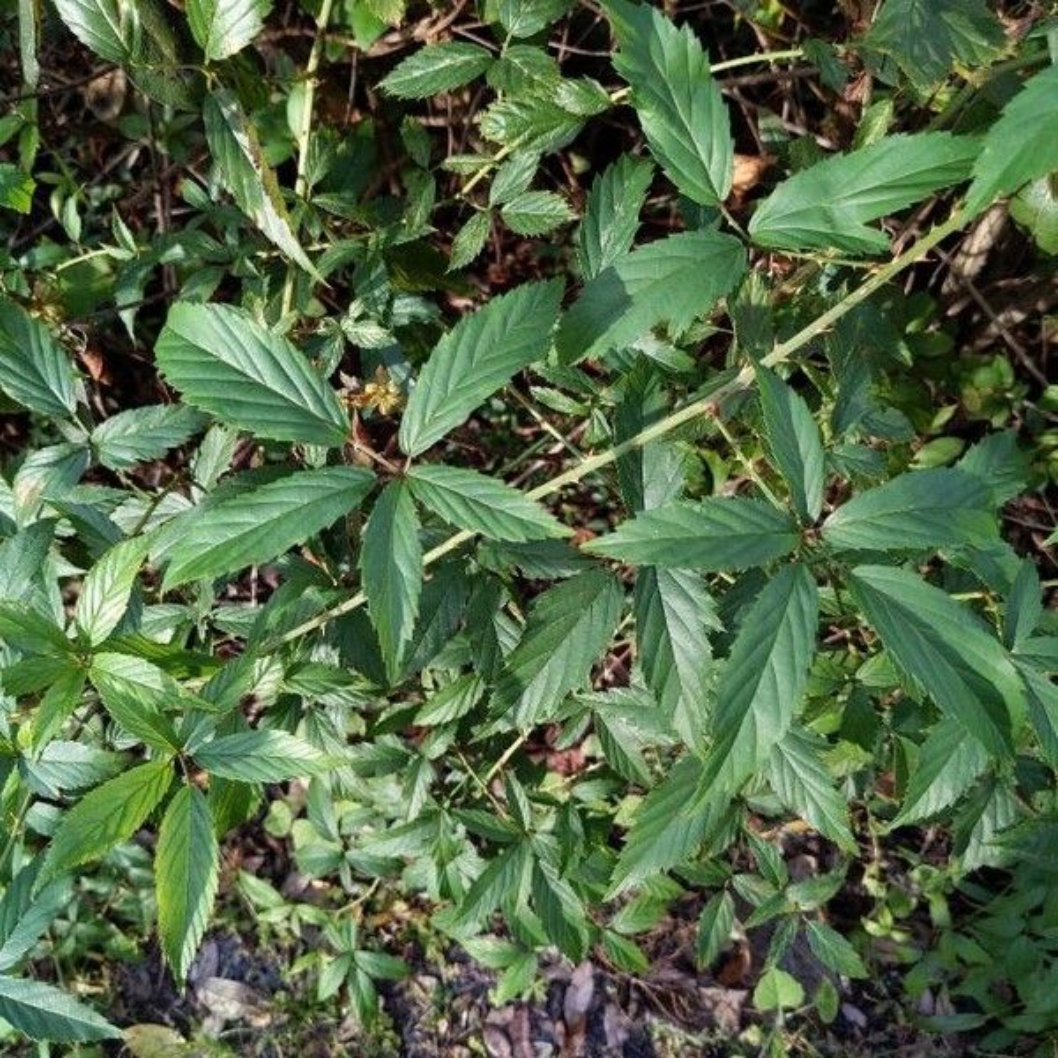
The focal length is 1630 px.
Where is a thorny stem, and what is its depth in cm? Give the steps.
Pixel: (670, 420)
Endpoints: (263, 648), (967, 219)
Span in pixels = sqrt((967 - 263)**2 + (648 - 219)**2) = 824 px
Actual span ~ 26.1 cm
Distance = focal length * actual span / span in pixels = 1630 * 26.1 / 824 = 51.6 cm
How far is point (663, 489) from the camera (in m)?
0.537
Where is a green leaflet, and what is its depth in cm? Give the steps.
Pixel: (859, 193)
Endpoints: (752, 237), (979, 141)
Span in pixels = sqrt((979 - 752)**2 + (237 - 141)**2) = 246 px
Actual span ~ 7.0 cm
Distance = focal length * actual span / span in pixels = 1630 * 7.0 / 246 = 46.4 cm
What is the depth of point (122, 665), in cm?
50.6
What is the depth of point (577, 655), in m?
0.533
